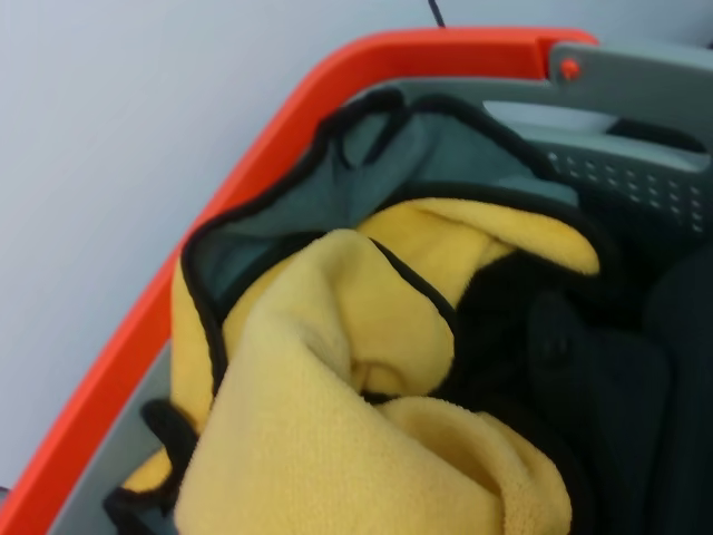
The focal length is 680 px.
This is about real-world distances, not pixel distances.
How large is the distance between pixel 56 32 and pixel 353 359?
23.0cm

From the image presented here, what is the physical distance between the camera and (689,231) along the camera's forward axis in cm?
34.6

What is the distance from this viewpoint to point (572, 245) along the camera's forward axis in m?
0.31

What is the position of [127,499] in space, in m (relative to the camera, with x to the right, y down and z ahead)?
(-0.105, 0.108, 0.323)

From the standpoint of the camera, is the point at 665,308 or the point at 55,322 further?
the point at 55,322

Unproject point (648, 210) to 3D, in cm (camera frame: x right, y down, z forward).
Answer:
(15.4, -3.1, 35.2)

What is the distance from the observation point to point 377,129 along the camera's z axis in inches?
14.76

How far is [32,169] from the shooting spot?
36.9 cm

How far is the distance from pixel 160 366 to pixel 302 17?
8.70 inches

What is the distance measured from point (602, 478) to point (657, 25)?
41.8cm

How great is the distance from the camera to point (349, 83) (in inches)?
14.35

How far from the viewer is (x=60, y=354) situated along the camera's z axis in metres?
0.40

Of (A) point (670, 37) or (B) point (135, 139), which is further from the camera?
(A) point (670, 37)

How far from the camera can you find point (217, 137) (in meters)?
0.41

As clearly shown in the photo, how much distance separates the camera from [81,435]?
0.32 metres

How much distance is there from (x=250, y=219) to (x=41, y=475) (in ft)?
0.48

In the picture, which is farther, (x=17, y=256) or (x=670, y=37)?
(x=670, y=37)

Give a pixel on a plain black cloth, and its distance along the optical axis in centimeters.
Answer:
(602, 369), 22.3 centimeters

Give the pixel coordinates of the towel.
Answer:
(324, 380)
